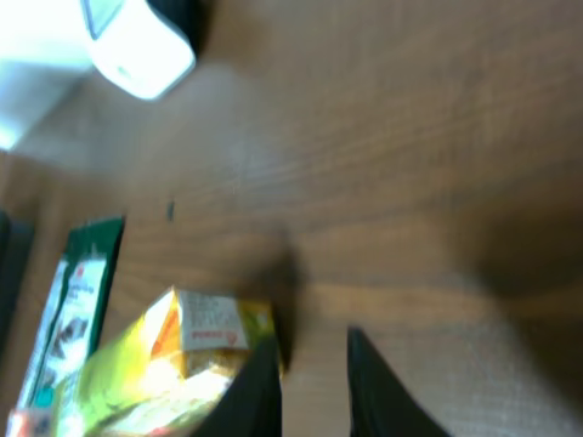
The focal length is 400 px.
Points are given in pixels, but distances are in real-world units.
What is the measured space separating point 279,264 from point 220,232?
0.200 ft

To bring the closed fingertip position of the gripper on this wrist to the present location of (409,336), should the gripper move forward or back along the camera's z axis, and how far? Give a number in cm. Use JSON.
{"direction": "forward", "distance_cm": 5.3}

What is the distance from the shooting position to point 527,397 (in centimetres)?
11.7

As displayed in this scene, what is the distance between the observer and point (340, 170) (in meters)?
0.192

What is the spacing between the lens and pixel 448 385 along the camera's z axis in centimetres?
13.4

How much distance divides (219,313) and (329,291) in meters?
0.050

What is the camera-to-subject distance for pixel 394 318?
0.154 m

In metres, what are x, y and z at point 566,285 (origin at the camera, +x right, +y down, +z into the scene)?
(0.084, 0.021, 0.117)

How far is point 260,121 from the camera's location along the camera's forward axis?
0.817 feet

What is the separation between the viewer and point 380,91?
0.613 ft

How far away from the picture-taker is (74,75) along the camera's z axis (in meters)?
0.639

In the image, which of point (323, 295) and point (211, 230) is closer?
point (323, 295)

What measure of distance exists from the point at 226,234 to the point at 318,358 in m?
0.102

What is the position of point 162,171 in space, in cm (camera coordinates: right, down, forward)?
(-10.7, -3.9, 32.8)

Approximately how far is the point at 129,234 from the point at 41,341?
6.04 inches

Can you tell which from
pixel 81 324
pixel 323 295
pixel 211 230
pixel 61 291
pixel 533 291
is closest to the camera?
pixel 533 291

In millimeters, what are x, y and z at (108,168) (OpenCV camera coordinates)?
(-194, -54, 422)

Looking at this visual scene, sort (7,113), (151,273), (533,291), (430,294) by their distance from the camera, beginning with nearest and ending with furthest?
1. (533,291)
2. (430,294)
3. (151,273)
4. (7,113)

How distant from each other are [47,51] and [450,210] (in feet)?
2.170

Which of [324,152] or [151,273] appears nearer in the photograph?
[324,152]

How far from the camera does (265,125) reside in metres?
0.245

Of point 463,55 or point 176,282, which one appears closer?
point 463,55

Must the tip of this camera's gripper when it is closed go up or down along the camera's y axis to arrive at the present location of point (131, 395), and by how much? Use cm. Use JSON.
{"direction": "down", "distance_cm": 4.0}

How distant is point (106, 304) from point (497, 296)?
1.020ft

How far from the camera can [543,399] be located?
114 mm

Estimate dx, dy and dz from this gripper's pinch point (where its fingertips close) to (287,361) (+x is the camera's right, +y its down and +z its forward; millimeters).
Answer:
(-4, 33, 91)

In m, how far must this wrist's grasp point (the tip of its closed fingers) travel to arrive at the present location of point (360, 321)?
0.075
